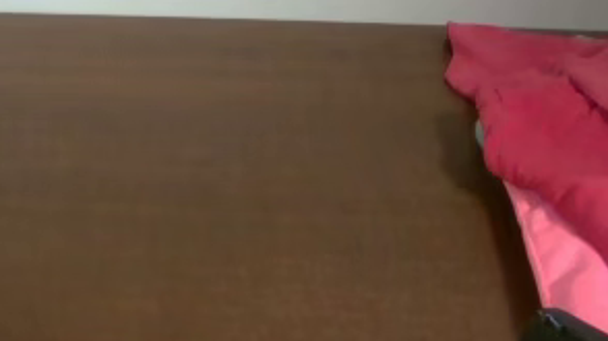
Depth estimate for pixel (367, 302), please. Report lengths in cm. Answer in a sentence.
Pixel (367, 302) appears at a camera distance of 34.4 cm.
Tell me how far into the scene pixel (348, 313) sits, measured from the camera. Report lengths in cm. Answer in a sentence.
Along the camera's viewing axis, pixel (348, 313) is 33.8 cm out.
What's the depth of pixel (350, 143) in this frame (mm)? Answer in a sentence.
Pixel (350, 143) sits 459 mm from the camera.
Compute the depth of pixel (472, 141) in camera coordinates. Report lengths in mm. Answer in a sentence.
Looking through the camera, pixel (472, 141) is about 475 mm away.
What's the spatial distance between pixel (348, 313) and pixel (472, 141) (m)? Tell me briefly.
Straight-line distance, pixel (348, 313) to pixel (472, 141): 0.187 m.
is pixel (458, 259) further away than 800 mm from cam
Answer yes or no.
No.
